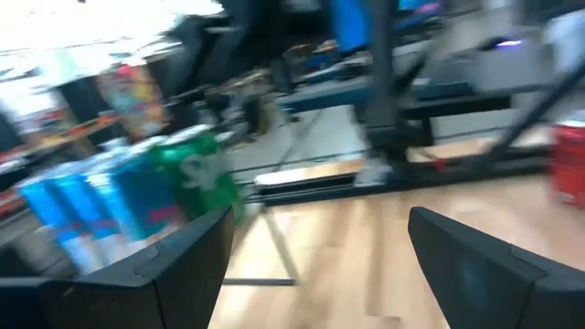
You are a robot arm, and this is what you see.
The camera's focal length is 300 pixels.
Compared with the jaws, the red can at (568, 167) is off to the right.
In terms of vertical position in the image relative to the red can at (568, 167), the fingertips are further down.
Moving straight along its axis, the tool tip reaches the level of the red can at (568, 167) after 268mm.
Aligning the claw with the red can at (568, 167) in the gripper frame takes 349mm right and 77mm down.
